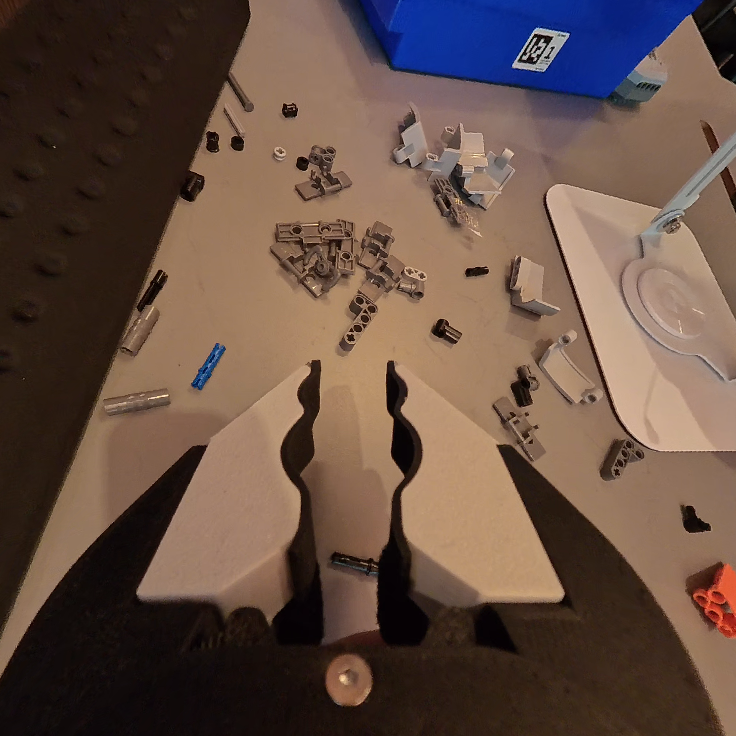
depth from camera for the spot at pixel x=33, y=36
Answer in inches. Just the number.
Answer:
8.2
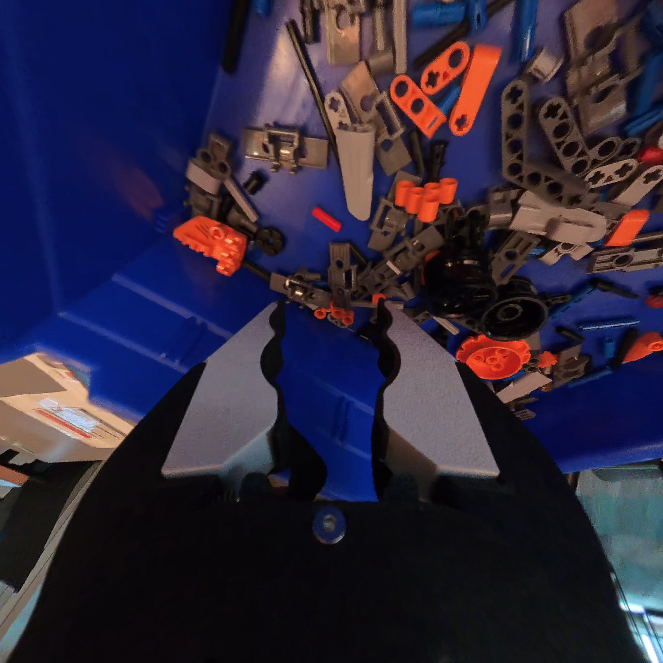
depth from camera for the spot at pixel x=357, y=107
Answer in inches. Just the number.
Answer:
4.2
